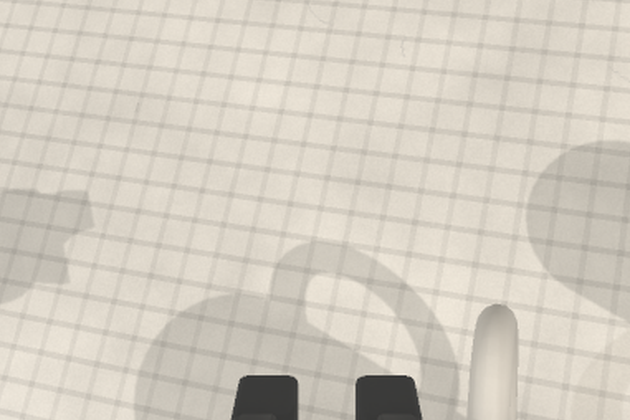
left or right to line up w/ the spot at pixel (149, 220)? left
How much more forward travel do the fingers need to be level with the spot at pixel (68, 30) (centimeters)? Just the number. 26.3
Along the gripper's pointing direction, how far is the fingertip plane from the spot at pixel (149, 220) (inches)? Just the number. 8.3
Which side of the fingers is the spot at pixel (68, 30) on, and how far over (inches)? left by 4.3
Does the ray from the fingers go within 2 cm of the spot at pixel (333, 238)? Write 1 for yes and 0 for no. 0
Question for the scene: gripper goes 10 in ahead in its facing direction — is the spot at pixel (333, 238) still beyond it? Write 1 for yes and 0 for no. 0
